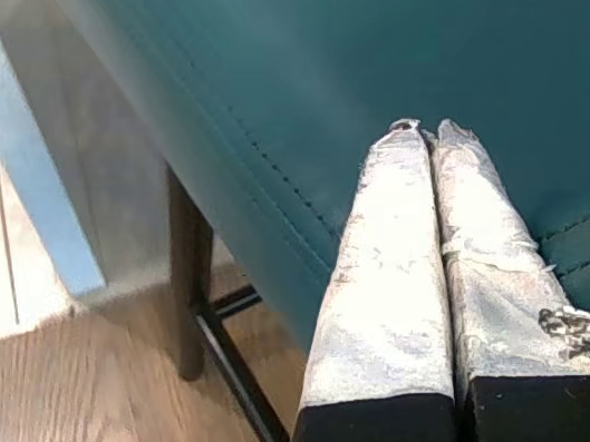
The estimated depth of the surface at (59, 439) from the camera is 75.8 cm.
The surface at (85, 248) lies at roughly 79.4 cm from the camera.
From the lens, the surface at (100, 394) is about 78.3 cm away.
